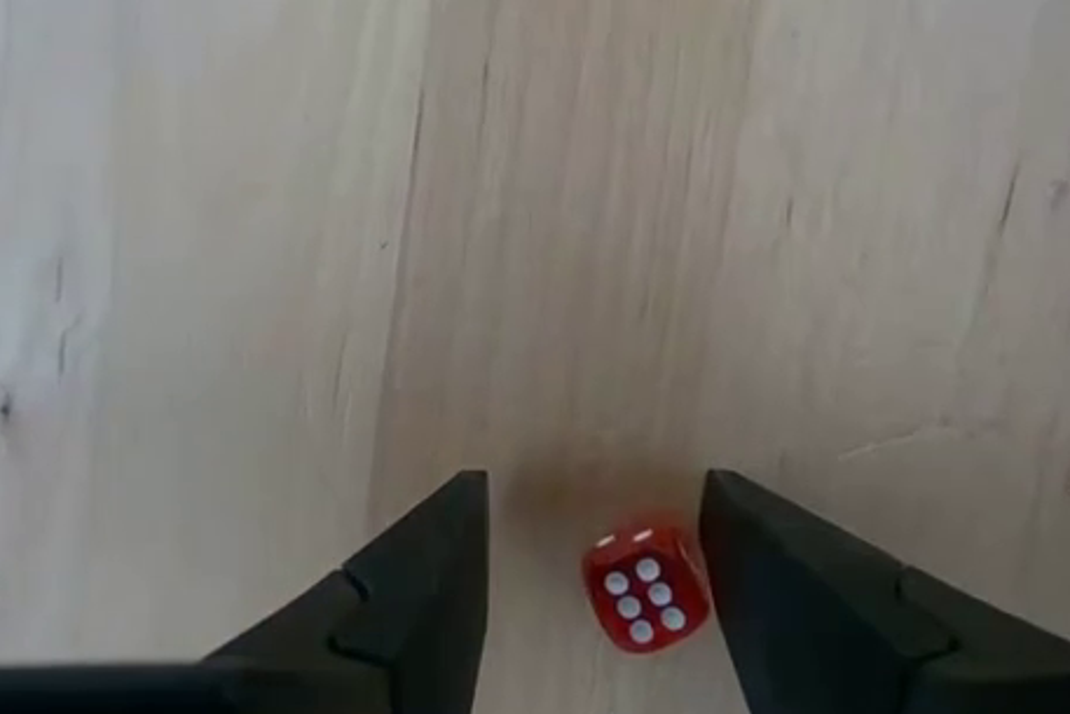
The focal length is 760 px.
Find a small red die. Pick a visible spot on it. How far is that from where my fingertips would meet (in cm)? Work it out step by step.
Where the fingertips would meet: pixel (609, 502), depth: about 10.9 cm
Small red die: pixel (645, 591), depth: about 10.2 cm
Ahead = object depth - fingertip depth = 10.2 - 10.9 = -0.7 cm
Right of the fingertips: about 0.4 cm
Down from the fingertips: about 1.1 cm
Straight-line distance = sqrt(ahead^2 + right^2 + down^2) = sqrt((-0.7)^2 + 0.4^2 + 1.1^2) = 1.4 cm
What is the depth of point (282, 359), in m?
0.11
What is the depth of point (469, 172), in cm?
10.5
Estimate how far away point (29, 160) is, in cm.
11.5
